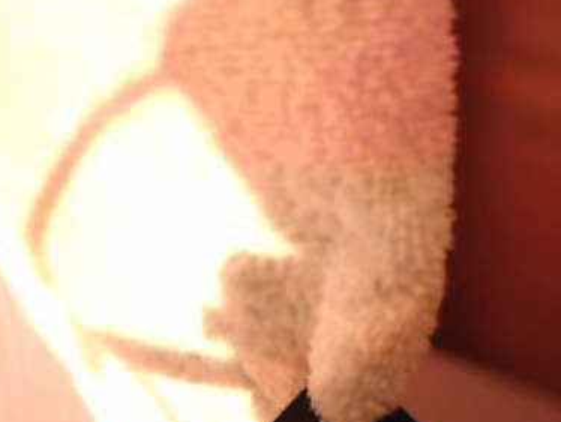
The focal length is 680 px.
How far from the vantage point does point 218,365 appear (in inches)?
5.60

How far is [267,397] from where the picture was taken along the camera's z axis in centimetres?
13.5

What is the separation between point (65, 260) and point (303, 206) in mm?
67

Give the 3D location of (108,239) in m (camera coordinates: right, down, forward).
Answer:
(-0.036, 0.006, 0.147)

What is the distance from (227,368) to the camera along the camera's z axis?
14.1cm

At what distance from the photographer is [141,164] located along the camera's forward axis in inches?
5.27

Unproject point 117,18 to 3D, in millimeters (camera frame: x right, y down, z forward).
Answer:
(-28, -33, 123)

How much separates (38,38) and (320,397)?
0.09 m

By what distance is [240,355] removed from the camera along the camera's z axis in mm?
137

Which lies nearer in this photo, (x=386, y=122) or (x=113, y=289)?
(x=386, y=122)

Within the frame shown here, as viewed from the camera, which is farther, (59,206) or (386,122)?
(59,206)

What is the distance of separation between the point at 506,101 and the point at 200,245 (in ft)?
0.21

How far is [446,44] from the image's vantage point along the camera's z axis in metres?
0.10

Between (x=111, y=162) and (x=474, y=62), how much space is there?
7.4cm

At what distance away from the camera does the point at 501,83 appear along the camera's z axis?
0.10 meters

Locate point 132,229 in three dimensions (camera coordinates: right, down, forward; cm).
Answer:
(-3.0, 0.4, 14.2)

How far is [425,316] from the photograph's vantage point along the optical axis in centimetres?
10.9

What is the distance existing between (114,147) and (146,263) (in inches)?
0.97

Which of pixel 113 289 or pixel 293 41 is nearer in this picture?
pixel 293 41

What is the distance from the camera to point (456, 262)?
0.358 ft
